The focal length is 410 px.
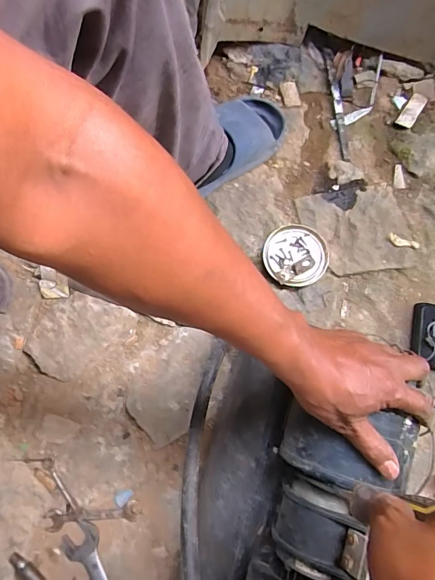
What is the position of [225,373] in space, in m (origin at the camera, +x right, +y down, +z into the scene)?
(0.013, 0.131, 0.654)

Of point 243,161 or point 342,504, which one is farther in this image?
point 243,161

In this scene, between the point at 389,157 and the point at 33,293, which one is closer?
the point at 33,293

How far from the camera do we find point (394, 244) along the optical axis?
0.686 meters

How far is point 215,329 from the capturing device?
28.7cm

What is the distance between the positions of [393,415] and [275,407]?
0.429 feet

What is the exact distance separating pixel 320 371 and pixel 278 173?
18.55 inches

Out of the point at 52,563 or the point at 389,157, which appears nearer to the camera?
the point at 52,563

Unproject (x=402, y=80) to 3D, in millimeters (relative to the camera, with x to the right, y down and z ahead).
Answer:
(341, -386, 762)

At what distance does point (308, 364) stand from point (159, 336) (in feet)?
1.250

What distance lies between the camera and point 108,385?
0.654m

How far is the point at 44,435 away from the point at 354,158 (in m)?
0.688

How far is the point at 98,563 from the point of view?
60.7 cm

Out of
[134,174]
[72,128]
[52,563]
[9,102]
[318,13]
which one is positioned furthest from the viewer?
[318,13]

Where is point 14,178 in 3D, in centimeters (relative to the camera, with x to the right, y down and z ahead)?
(-8.7, -4.8, 17.8)

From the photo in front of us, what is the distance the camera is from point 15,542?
0.596 meters

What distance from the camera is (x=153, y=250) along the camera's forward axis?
0.750ft

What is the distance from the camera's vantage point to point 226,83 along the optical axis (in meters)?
0.756

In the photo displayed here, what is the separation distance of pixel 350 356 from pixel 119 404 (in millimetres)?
415

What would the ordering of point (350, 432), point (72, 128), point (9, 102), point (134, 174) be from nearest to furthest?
point (9, 102)
point (72, 128)
point (134, 174)
point (350, 432)

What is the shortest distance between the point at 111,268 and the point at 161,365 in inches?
17.99

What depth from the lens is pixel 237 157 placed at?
656 mm

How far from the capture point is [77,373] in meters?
0.653
